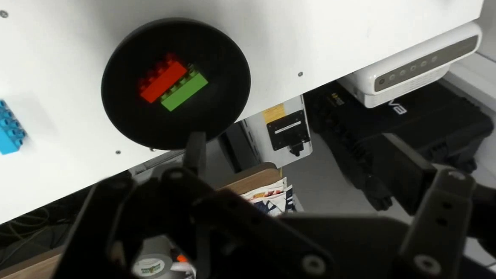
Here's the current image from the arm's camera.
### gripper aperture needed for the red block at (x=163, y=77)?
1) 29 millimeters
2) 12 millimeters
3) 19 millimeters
1

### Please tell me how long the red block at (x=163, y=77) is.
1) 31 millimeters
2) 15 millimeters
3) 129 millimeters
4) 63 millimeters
4

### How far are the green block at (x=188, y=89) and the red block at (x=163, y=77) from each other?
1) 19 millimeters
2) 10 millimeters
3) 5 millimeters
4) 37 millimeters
4

